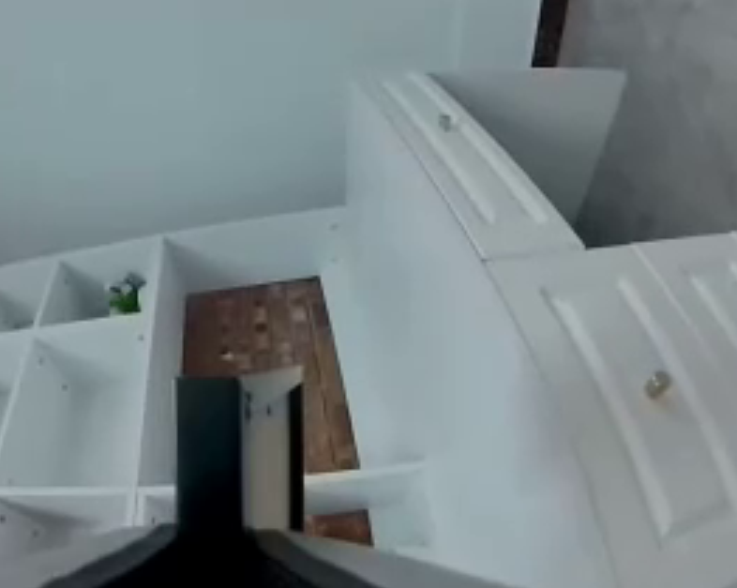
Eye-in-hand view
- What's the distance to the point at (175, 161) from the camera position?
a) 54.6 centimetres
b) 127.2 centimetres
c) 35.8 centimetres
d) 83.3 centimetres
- b
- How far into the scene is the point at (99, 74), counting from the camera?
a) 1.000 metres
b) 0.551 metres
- a
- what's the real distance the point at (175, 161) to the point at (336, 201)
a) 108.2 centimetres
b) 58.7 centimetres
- b
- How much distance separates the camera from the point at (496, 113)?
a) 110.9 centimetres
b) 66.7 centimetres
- a
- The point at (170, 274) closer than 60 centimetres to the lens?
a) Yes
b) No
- b
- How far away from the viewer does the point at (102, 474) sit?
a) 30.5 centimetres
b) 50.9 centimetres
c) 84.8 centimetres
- c
